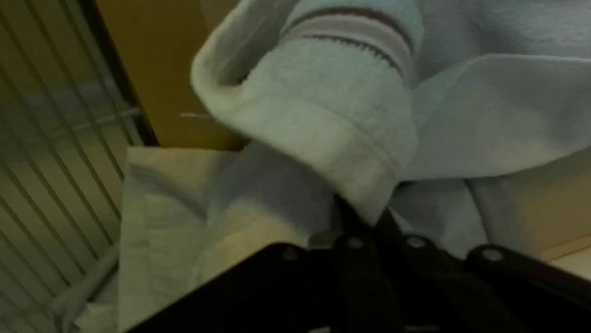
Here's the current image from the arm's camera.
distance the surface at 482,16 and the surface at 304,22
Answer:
It's about 0.129 m.
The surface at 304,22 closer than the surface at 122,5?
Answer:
Yes.
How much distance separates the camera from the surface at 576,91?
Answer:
It's about 0.258 m away.
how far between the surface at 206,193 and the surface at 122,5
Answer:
The distance is about 0.103 m.
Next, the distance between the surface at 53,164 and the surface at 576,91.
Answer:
Around 0.291 m, point to point.
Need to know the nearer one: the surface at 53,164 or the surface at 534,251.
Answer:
That would be the surface at 53,164.
